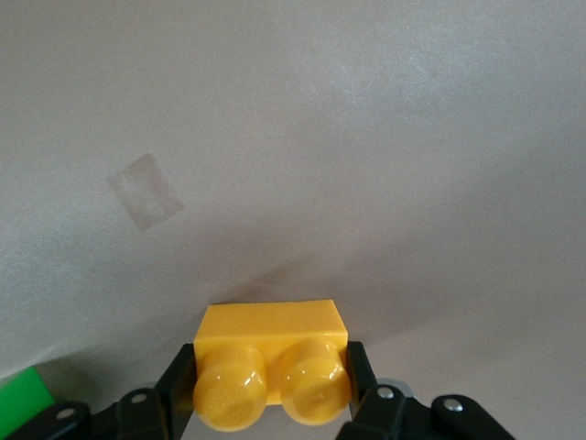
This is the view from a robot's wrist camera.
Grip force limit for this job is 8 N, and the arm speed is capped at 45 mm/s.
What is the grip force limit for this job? The grip force limit is 8 N.
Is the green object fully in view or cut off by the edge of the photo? Cut off by the edge
Of point (x=425, y=136) and the yellow block at (x=270, y=331), which lies nearer to the camera? Answer in JSON. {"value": "yellow block at (x=270, y=331)"}
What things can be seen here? There is a yellow studded block, part of a green object, black gripper fingers with screws, and a greyish surface with a faint patch.
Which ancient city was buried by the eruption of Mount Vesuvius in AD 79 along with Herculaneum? Pompeii
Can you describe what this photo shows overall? A black gripper is at the bottom of the view, with a shiny yellow toy block with two round studs between its fingers. Part of a bright green object shows in the lower left corner. The rest is a plain greyish surface with a faint four-sided patch on it.
